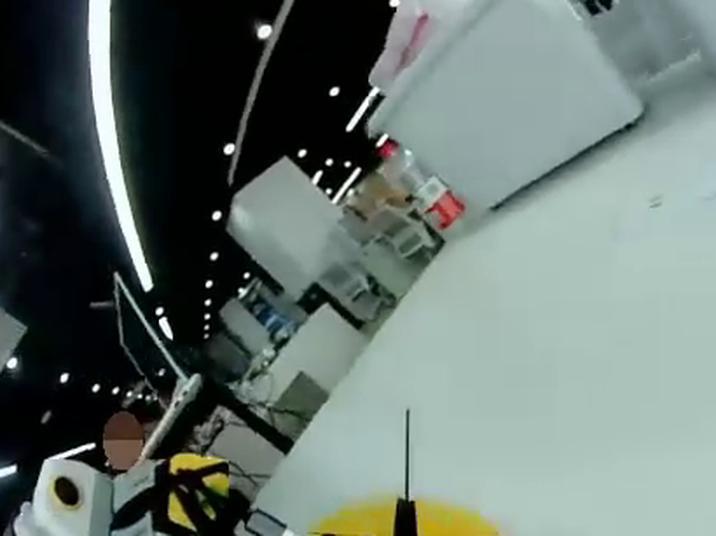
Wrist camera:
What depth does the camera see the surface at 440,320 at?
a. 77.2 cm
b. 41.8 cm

b. 41.8 cm

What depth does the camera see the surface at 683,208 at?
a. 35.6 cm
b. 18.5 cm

b. 18.5 cm

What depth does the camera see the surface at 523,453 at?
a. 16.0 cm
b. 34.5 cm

a. 16.0 cm

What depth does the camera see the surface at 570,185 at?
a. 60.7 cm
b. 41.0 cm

b. 41.0 cm

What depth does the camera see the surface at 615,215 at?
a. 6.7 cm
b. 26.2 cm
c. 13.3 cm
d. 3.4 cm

b. 26.2 cm

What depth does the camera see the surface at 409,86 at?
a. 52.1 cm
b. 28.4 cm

a. 52.1 cm

